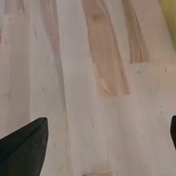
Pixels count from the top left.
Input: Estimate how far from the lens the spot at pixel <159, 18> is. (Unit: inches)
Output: 13.5 in
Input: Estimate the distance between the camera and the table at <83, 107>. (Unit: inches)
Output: 10.5 in
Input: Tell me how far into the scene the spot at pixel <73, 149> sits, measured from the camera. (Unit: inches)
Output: 9.5 in
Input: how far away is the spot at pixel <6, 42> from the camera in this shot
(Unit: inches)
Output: 12.8 in
